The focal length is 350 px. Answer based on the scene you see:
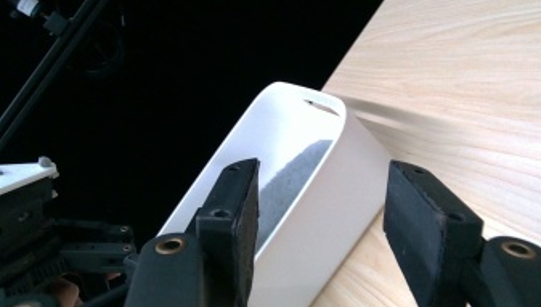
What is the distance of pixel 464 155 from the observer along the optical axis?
0.283 meters

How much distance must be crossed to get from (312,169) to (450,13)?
256 millimetres

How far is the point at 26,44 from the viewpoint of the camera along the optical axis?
840 millimetres

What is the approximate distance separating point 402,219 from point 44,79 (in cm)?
95.8

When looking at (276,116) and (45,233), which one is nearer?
(45,233)

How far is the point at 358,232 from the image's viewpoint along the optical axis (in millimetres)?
311

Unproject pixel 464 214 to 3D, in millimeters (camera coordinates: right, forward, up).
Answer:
(40, 70, -13)

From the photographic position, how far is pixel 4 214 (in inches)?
8.82

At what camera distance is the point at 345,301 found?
295 millimetres

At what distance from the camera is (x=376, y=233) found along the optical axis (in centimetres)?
31.0

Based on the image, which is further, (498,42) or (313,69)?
(313,69)

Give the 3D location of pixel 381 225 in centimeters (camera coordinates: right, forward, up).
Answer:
(10.1, 31.0, -6.6)

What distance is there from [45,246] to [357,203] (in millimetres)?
234

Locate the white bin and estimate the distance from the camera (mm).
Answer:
(310, 201), 268 mm

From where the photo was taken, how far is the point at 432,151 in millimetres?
310

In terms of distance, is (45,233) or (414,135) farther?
(414,135)

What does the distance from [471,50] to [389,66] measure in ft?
0.347

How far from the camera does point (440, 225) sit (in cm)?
7.0
